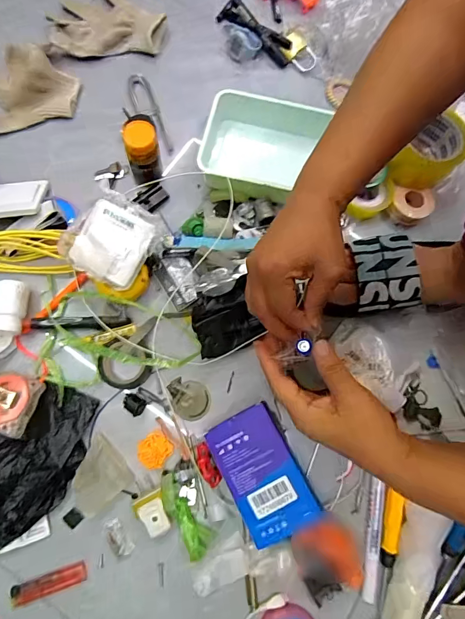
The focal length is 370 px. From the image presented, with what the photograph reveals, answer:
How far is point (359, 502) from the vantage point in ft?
1.59

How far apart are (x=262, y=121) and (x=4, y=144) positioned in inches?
16.04

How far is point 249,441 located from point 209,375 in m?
0.10

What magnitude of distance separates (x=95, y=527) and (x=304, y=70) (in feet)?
2.42

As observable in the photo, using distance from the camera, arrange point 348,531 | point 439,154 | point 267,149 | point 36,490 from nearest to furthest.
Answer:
point 36,490
point 348,531
point 439,154
point 267,149

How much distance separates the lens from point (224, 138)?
0.58 m

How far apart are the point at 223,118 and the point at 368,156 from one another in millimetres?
349

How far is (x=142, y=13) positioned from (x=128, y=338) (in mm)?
594

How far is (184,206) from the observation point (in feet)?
1.81

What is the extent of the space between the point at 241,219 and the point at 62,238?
249 mm

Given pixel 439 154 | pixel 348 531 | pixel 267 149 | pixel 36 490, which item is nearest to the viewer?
pixel 36 490

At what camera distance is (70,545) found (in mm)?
433

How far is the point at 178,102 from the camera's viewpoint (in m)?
0.58

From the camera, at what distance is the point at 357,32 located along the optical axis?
1.850ft

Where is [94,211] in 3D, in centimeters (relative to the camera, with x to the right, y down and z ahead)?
(-17.9, -12.9, 45.4)

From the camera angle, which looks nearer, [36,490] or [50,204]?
[36,490]

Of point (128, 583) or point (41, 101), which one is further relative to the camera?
point (41, 101)

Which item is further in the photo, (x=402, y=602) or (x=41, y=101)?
(x=41, y=101)

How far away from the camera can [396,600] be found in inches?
17.62

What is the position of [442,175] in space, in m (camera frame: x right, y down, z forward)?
(0.303, -0.202, 0.558)

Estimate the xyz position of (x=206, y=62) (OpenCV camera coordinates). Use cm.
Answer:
(-4.7, -42.3, 60.6)

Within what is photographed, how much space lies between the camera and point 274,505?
41.8cm

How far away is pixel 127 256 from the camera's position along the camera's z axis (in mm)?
453
